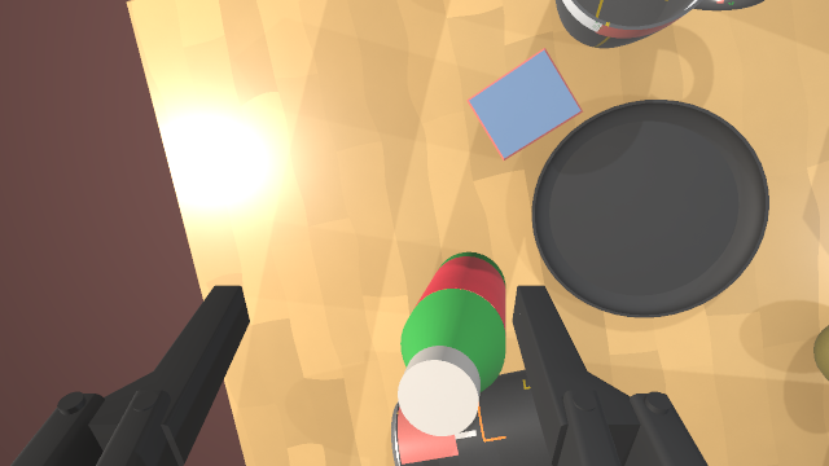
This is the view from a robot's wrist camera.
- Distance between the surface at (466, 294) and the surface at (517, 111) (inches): 3.4
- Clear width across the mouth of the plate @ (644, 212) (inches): 5.0
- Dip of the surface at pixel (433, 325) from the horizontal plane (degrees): 69
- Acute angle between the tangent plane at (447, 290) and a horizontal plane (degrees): 90
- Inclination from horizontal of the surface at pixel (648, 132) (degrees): 0
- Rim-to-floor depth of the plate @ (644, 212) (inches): 0.4
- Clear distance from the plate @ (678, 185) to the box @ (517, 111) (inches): 0.3
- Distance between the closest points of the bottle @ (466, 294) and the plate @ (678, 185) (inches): 1.1
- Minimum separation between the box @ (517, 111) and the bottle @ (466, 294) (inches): 2.5
